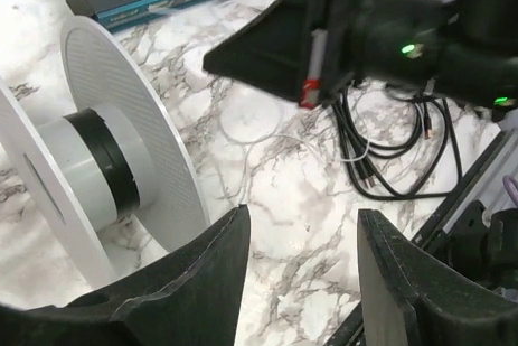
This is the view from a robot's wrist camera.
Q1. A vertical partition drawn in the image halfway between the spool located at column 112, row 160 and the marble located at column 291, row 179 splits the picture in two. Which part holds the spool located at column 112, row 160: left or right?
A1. Left.

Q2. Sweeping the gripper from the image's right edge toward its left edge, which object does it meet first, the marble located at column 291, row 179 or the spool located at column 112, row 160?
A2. The marble.

